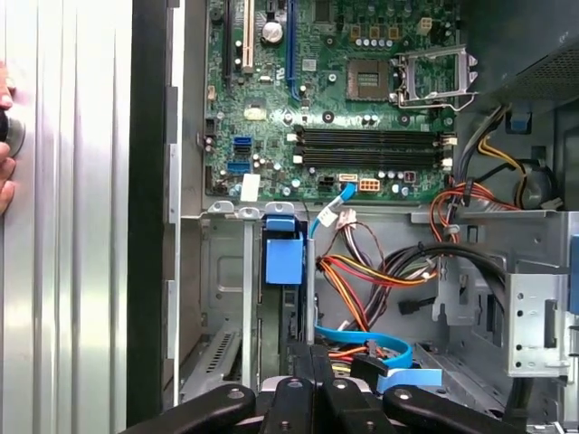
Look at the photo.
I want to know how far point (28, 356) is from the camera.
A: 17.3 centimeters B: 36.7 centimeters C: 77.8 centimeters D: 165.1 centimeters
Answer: B
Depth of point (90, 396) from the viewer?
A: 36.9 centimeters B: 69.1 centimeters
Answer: A
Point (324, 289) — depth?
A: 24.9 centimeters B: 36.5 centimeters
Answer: B
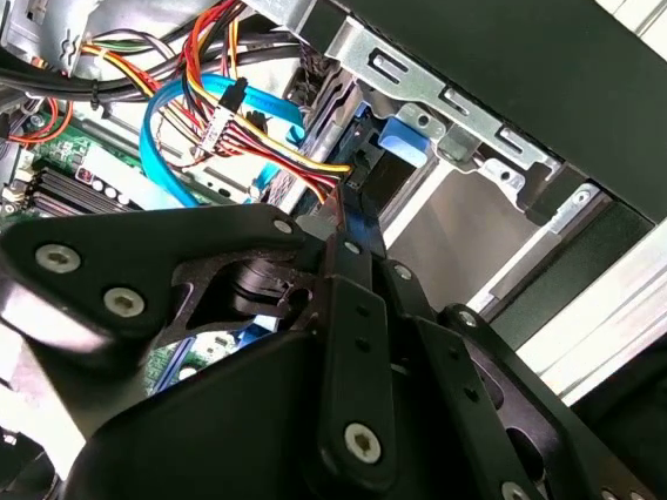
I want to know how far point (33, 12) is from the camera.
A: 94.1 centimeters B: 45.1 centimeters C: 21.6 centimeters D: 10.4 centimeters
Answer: C
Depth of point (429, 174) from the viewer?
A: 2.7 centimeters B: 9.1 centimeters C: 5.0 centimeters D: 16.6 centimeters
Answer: D
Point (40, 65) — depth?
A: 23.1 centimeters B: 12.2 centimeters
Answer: A
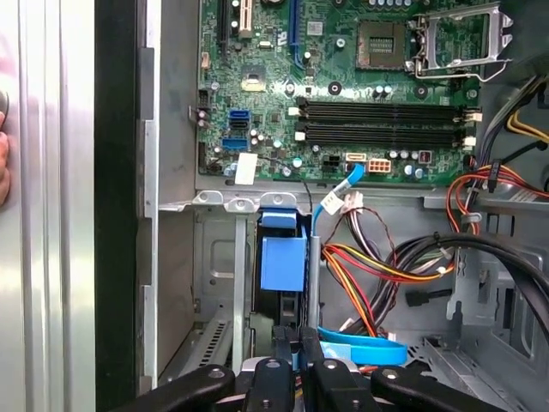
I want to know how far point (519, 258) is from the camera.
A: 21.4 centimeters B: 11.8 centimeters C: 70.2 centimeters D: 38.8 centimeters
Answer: A
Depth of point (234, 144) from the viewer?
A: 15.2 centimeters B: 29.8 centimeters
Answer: B
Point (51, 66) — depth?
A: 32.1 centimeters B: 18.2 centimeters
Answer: A
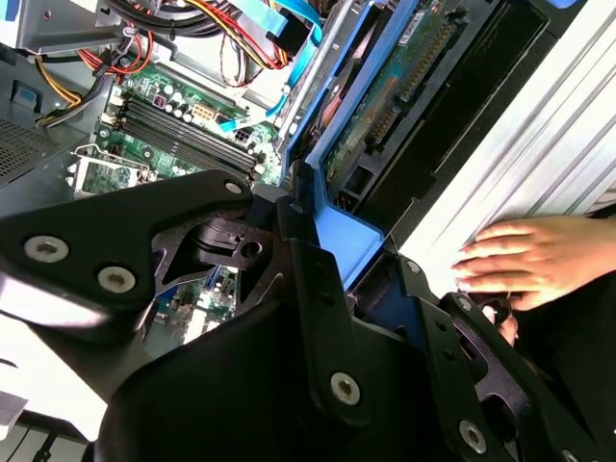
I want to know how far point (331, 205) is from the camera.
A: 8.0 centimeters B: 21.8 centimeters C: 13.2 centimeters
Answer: C
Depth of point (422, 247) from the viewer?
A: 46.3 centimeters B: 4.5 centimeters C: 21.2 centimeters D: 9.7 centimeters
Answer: A
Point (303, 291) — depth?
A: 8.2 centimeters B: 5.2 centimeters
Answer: A
